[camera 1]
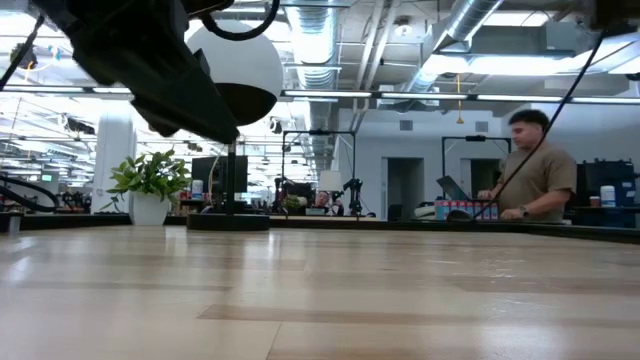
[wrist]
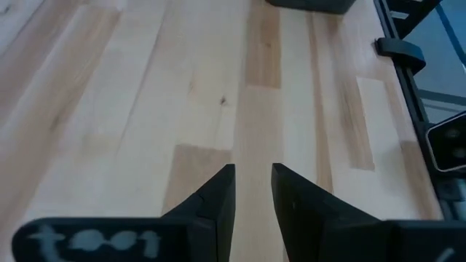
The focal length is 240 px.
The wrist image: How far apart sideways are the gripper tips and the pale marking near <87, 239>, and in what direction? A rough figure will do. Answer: 3 cm left
